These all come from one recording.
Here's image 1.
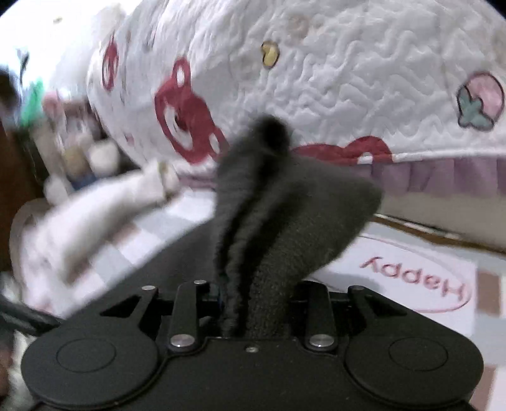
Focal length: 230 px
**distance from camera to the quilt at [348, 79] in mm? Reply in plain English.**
Its depth is about 233 mm.

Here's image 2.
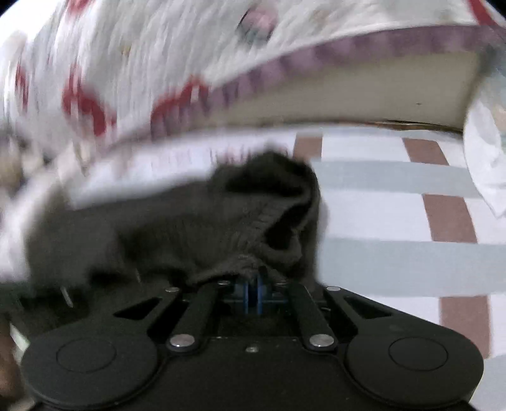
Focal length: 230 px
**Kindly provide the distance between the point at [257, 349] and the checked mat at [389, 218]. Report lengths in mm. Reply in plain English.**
About 225 mm.

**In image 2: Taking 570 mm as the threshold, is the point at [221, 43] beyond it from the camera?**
no

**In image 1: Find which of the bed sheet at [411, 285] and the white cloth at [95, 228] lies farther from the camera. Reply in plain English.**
My answer is the white cloth.

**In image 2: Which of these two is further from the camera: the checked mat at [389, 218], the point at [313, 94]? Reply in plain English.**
Looks like the point at [313, 94].

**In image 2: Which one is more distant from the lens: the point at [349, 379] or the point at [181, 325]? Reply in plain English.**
The point at [181, 325] is further away.

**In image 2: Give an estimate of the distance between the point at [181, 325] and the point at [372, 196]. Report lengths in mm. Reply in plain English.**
I get 250 mm.

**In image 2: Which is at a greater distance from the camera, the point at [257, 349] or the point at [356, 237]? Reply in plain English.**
That's the point at [356, 237].

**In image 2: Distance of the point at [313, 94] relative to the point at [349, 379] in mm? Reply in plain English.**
Just about 398 mm.

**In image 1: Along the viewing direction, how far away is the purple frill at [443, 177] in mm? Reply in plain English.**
It's 212 mm away.

